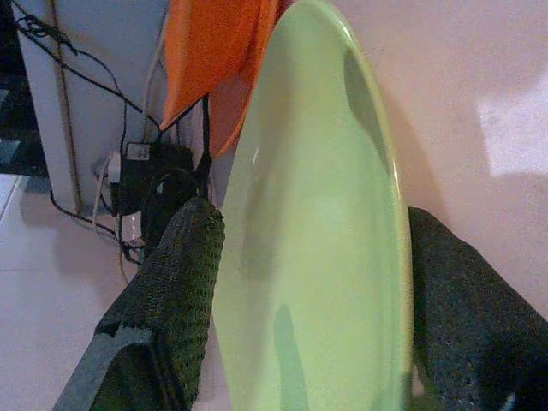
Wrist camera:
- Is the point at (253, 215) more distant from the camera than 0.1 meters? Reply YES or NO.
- YES
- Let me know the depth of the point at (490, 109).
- 0.084 meters
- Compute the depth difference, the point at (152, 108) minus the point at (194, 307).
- 0.457 meters
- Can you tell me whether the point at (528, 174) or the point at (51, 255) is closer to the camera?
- the point at (528, 174)
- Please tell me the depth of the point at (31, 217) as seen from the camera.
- 0.634 meters
